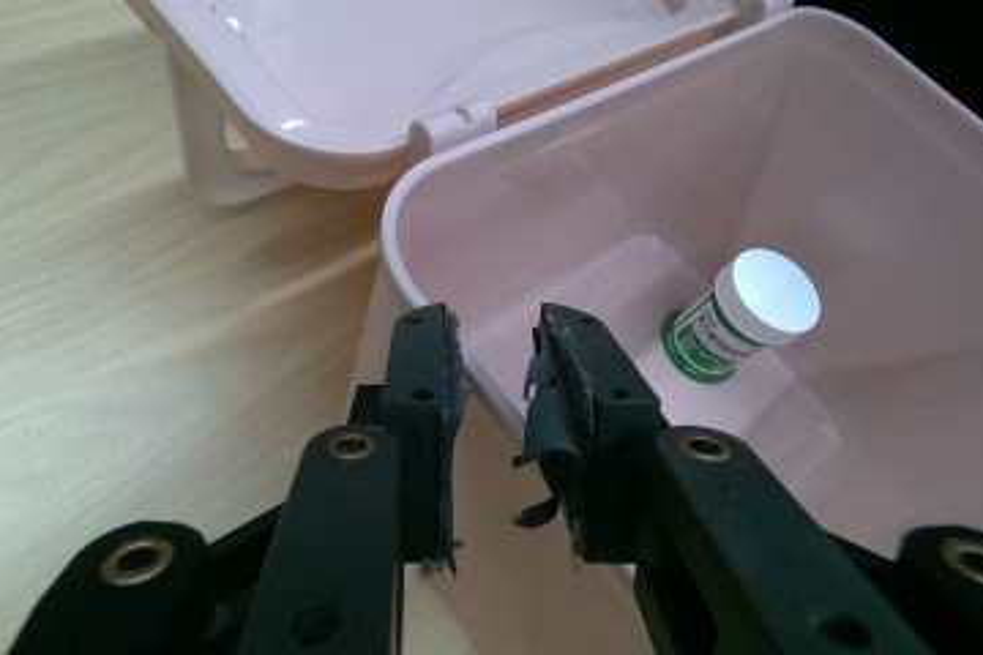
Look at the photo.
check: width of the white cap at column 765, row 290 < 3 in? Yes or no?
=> yes
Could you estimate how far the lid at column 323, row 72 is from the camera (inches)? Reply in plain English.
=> The lid at column 323, row 72 has a depth from the camera of 7.3 in.
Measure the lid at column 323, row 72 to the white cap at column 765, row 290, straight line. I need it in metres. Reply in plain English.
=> Going straight from the lid at column 323, row 72 to the white cap at column 765, row 290 covers 0.187 m.
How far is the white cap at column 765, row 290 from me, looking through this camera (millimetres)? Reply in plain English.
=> From where the picture was taken, the white cap at column 765, row 290 is about 238 mm away.
